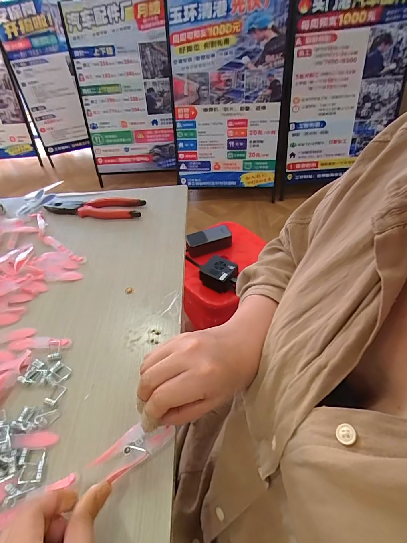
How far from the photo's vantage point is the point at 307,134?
161.0 cm

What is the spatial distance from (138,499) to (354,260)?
0.27m

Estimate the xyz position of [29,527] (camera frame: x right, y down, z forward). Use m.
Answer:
(-0.109, 0.161, 0.184)

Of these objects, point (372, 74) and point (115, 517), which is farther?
point (372, 74)

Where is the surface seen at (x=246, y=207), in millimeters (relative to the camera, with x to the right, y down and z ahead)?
(246, -359, 1650)

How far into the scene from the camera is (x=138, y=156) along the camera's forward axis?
1750 millimetres

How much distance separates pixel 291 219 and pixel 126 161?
5.297ft

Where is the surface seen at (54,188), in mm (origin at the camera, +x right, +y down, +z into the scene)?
(-975, -545, 1911)

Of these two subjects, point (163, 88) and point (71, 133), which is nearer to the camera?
point (163, 88)

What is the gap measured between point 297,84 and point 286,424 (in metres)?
1.73

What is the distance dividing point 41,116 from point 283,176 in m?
1.62

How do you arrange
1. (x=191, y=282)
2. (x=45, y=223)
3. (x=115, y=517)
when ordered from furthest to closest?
(x=191, y=282), (x=45, y=223), (x=115, y=517)

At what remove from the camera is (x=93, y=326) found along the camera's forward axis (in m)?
0.36

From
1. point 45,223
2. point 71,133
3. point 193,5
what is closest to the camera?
point 45,223

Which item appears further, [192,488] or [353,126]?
[353,126]

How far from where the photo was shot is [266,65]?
1505 millimetres

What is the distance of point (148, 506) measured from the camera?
248mm

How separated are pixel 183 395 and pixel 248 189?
1.59 metres

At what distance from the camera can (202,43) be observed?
1520 mm

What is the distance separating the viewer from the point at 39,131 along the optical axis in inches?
76.91

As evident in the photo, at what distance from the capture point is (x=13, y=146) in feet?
6.67

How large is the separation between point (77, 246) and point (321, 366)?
1.258 feet

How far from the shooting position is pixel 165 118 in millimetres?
1705
